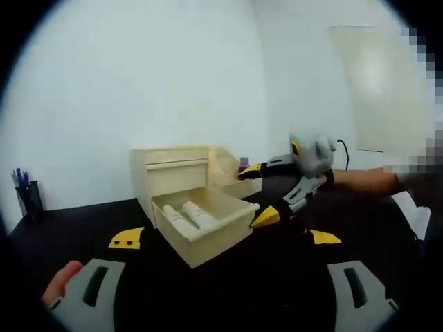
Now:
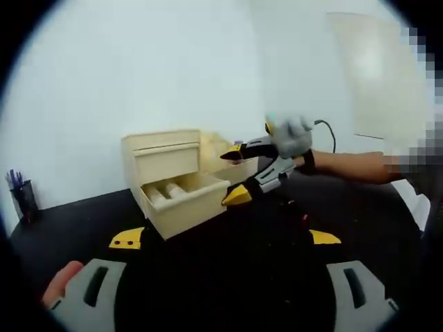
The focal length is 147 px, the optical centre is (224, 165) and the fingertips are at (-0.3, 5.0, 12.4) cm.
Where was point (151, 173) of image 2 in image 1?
[162, 187]
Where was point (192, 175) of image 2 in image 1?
[200, 189]
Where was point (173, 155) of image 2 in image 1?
[183, 171]
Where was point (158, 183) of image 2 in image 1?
[168, 196]
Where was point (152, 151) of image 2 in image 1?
[164, 166]
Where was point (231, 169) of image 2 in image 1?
[237, 184]
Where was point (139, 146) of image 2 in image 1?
[151, 160]
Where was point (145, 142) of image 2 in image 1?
[156, 157]
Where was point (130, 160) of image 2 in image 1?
[141, 173]
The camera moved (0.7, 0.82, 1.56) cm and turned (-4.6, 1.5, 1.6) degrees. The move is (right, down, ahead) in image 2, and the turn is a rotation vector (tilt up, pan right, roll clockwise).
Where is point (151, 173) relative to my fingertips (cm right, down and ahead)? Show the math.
Match in image 1: (162, 187)
Lens distortion: small
Without the rotation = (162, 187) rotated by (4.6, -1.5, -1.6) degrees = (158, 177)
Shift in x = 158 - 151 = 7 px, too small to triangulate
Depth ≈ 22.4 cm
Right of the camera ≈ -12.1 cm
Down from the camera ≈ 1.4 cm
From the fingertips = (right, down, depth) - fingertips = (-12.1, 1.4, 22.4) - (-0.3, 5.0, 12.4) = (-11.8, -3.6, 10.0) cm
Between the fingers? no
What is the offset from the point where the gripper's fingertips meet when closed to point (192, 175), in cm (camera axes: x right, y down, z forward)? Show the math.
Match in image 1: (200, 189)
Lens distortion: small
Without the rotation = (200, 189) rotated by (4.6, -1.5, -1.6) degrees = (197, 178)
Shift in x = 197 - 192 = 5 px, too small to triangulate
Depth ≈ 29.9 cm
Right of the camera = (x - centre x) · depth / focal length = (192 - 224) · 29.9 / 147 = -6.5 cm
Down from the camera = (y - centre y) · depth / focal length = (175 - 165) · 29.9 / 147 = 2.0 cm
From the fingertips = (right, down, depth) - fingertips = (-6.5, 2.0, 29.9) - (-0.3, 5.0, 12.4) = (-6.2, -3.0, 17.5) cm
Between the fingers? no
